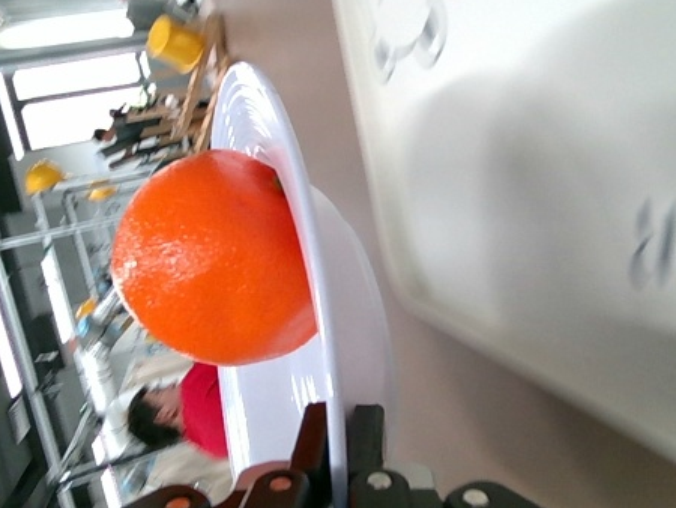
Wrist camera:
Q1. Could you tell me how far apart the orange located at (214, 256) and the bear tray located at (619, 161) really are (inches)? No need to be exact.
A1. 6 in.

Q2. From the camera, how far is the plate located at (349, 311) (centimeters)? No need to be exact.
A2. 17 cm.

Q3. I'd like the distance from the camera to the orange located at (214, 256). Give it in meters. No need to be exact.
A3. 0.17 m.

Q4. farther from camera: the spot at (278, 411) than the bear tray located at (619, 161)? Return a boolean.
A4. True

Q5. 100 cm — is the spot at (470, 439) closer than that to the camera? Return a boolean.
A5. True

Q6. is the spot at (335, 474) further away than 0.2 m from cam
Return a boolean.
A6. False

